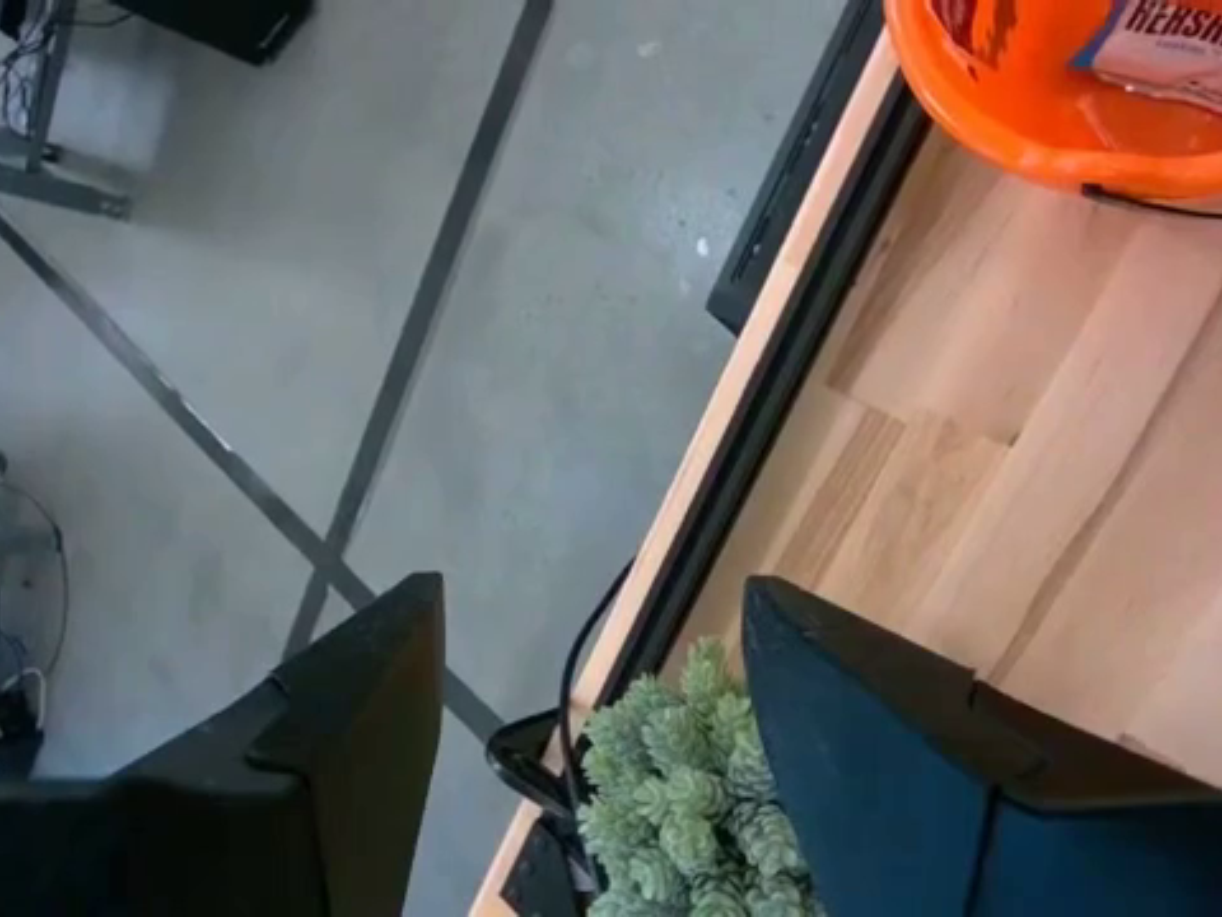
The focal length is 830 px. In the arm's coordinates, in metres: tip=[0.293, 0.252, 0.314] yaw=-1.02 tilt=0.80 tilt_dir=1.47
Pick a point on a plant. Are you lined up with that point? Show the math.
Plant: at (686, 829)
Where the gripper would land if lowered vertically: (1016, 566)
Offset right in the picture: about -0.086 m
Offset up in the picture: about -0.090 m
Picture right, in the arm's axes = (cos(yaw), sin(yaw)) = (cos(-1.02), sin(-1.02)) = (0.523, -0.852)
Picture up, in the arm's axes = (-sin(yaw), cos(yaw)) = (0.852, 0.523)
Move = offset right * picture right + offset up * picture up = -0.086 * (0.523, -0.852) + (-0.090) * (0.852, 0.523) = (-0.122, 0.026) m
Goal = tip + move = (0.293, 0.252) + (-0.122, 0.026) = (0.171, 0.278) m
Distance to move = sqrt((-0.122)^2 + 0.026^2) = 0.125 m
Lined up (within 0.02 m)? 0.125 >= 0.02, so no
